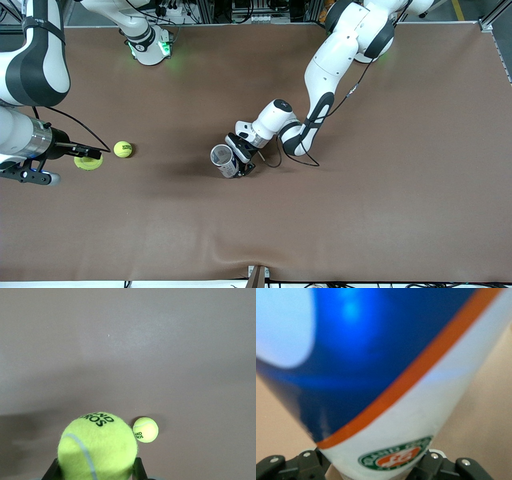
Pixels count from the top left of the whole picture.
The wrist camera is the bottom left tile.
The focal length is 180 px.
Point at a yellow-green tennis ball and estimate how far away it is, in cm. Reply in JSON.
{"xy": [97, 455], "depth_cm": 12.6}
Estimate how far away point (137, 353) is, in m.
0.464
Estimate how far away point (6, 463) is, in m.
0.539
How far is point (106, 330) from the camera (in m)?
0.449
